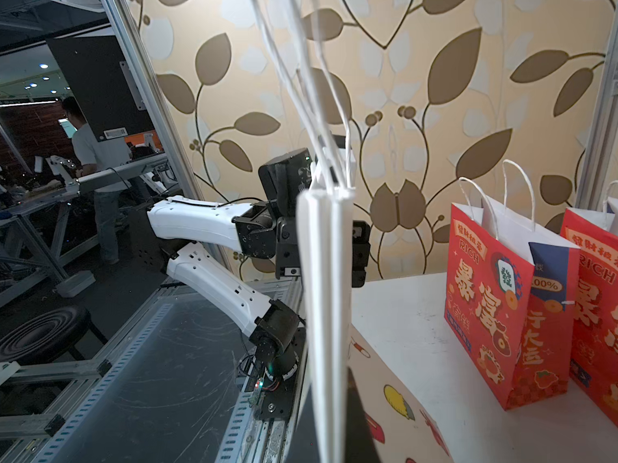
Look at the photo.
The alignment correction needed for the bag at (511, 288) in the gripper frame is 24.6 cm right and 15.0 cm down.
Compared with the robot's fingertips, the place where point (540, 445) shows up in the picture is lower.
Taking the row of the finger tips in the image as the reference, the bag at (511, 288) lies above it.
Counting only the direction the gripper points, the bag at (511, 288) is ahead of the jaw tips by 24.7 cm.
